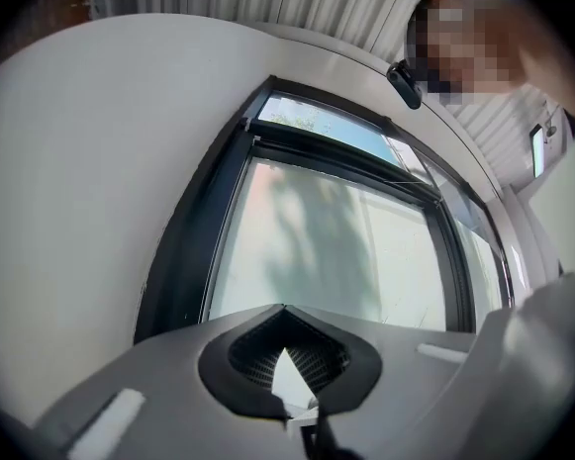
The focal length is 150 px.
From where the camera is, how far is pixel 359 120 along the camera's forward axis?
97.3cm

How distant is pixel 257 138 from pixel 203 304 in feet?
1.40

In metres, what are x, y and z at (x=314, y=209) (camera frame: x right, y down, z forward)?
(0.078, -0.060, 0.428)

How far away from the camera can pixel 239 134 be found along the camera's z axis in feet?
1.26

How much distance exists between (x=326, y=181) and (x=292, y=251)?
285 mm

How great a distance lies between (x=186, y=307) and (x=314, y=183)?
1.520 ft

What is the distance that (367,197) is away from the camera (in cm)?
51.2

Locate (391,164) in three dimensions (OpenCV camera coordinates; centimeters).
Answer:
(38.1, -23.8, 46.3)

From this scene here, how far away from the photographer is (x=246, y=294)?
28.9 cm

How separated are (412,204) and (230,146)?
771 mm

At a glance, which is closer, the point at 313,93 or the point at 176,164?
the point at 176,164

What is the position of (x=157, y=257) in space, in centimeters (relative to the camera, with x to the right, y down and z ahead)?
(-20.8, 4.5, 19.1)

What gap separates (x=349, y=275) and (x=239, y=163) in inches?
15.33

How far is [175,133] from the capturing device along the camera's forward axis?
0.625ft

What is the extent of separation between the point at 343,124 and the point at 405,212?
71.0cm

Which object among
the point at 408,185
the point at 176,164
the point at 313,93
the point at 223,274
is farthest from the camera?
the point at 313,93

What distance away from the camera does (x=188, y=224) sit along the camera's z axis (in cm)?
23.4

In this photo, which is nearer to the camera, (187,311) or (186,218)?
(187,311)

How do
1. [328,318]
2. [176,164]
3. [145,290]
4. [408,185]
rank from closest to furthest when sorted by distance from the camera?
1. [328,318]
2. [145,290]
3. [176,164]
4. [408,185]

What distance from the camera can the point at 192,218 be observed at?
0.799 ft

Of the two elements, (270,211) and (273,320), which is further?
(270,211)

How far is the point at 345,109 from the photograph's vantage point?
952 mm

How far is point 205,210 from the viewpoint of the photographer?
0.26 m
